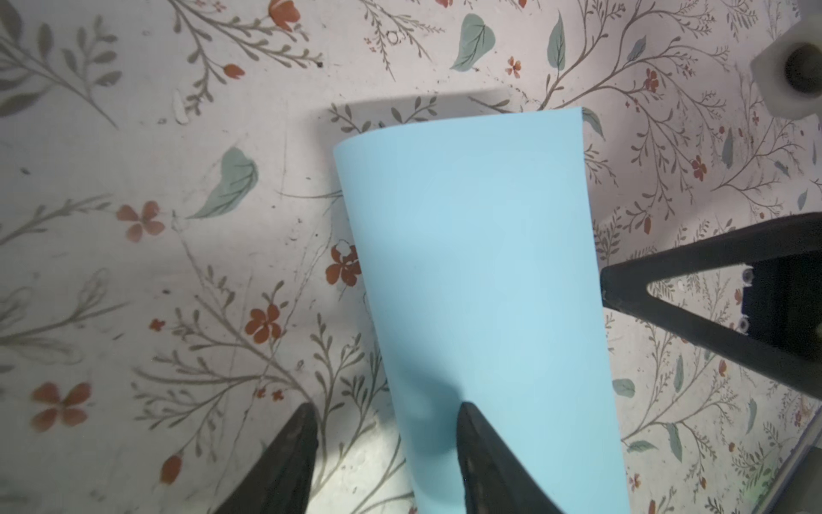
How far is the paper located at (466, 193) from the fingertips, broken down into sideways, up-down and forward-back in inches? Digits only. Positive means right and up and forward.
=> (1.1, 2.4, 1.4)
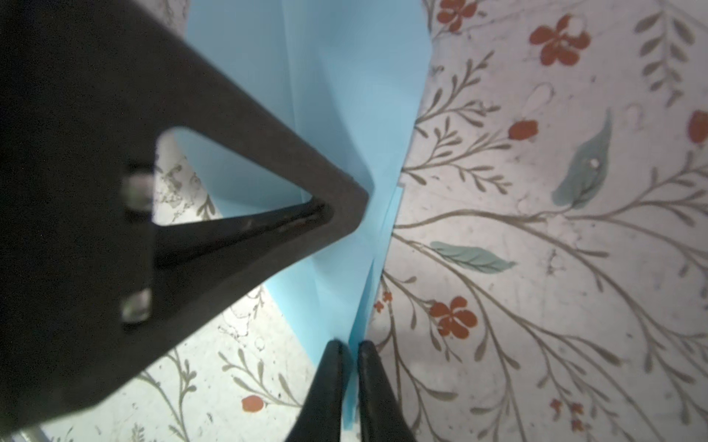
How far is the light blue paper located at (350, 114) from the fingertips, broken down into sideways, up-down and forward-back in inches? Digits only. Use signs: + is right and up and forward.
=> (0.0, 3.0, 1.6)
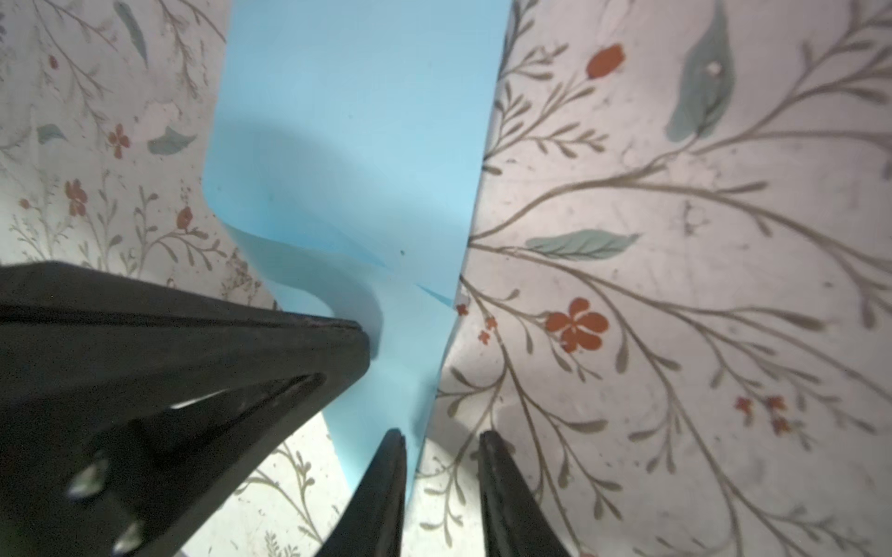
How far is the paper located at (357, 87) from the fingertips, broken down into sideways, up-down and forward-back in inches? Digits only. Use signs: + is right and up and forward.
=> (-1.1, 3.6, 2.2)
